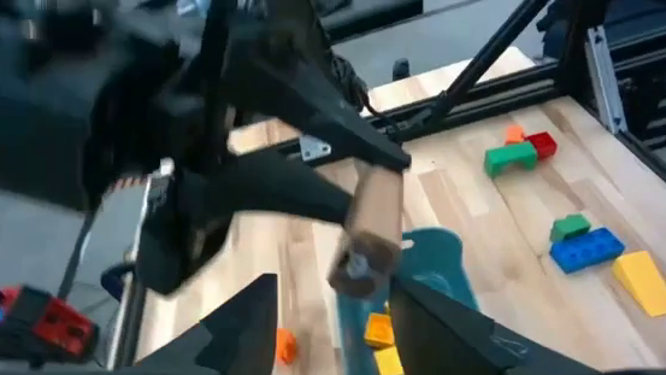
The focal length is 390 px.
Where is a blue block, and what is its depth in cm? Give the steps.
Position in the image: (578, 252)
Endpoints: (583, 236), (592, 265)
Span in the image = sqrt((592 - 583)^2 + (265 - 236)^2) = 30 px
Physical span: about 3.4 cm
Distance from the camera = focal length * physical span / span in the image = 390 * 3.4 / 30 = 44.2 cm
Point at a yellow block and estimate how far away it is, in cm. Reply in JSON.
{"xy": [635, 269], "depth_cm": 41.1}
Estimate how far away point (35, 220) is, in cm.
238.0
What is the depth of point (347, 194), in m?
0.173
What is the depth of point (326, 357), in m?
0.464
